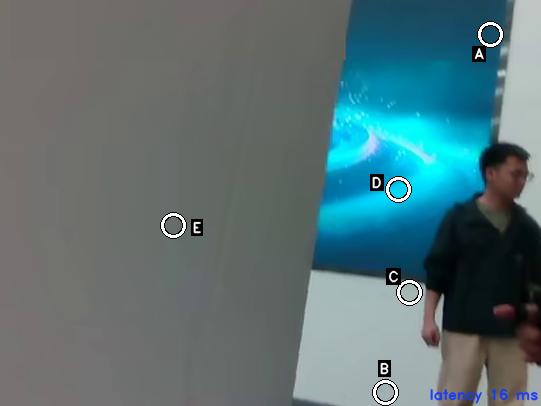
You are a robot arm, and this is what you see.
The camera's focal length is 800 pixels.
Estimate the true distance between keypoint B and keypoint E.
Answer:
about 10.2 ft
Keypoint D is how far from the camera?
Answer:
about 12.1 ft
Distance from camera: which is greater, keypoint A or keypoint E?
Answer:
keypoint A
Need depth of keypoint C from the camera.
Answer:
about 12.0 ft
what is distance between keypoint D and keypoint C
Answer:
about 1.6 ft
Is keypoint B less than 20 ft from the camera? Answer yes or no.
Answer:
yes
